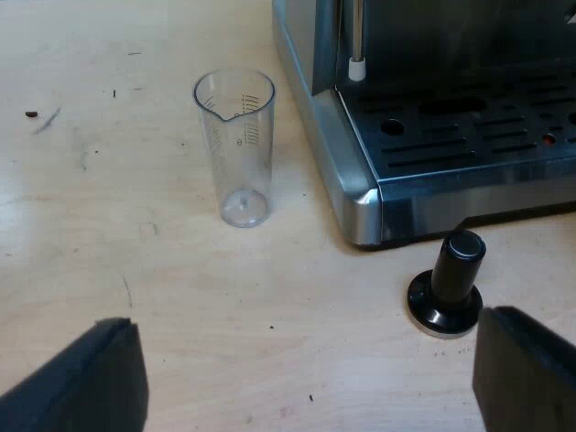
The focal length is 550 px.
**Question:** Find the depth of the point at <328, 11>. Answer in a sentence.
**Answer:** That's 41 cm.

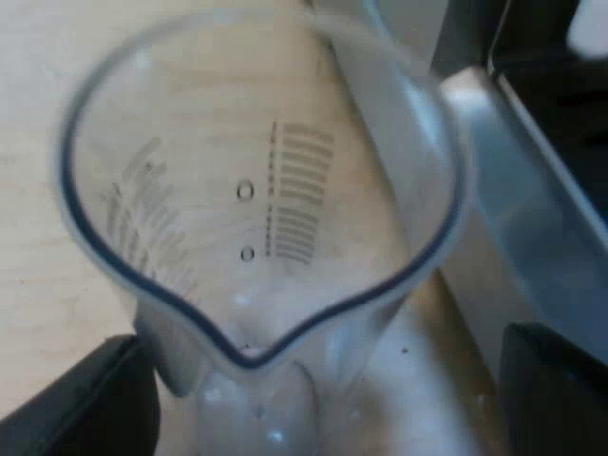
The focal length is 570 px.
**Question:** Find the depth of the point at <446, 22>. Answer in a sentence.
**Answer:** That's 16 cm.

